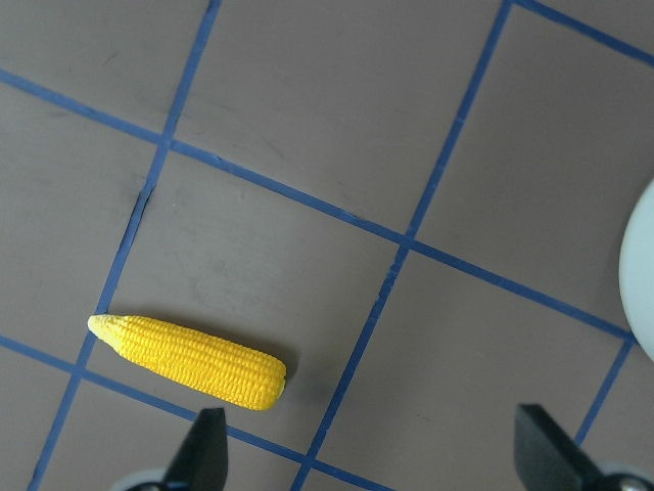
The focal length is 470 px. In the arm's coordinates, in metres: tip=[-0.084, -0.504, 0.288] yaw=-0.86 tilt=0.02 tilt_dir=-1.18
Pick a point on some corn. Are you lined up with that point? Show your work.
Corn: at (232, 372)
Spot straight below the gripper: (338, 274)
Offset right in the image ~ -0.093 m
Offset up in the image ~ -0.078 m
Image right, in the arm's axes = (cos(yaw), sin(yaw)) = (cos(-0.86), sin(-0.86)) = (0.652, -0.758)
Image up, in the arm's axes = (-sin(yaw), cos(yaw)) = (0.758, 0.652)
Move = offset right * image right + offset up * image up = -0.093 * (0.652, -0.758) + (-0.078) * (0.758, 0.652) = (-0.120, 0.020) m
Target = tip + move = (-0.084, -0.504) + (-0.120, 0.020) = (-0.204, -0.484) m
Length of the move = sqrt((-0.120)**2 + 0.020**2) = 0.122 m
Lined up (within 0.02 m)? 0.122 >= 0.02, so no
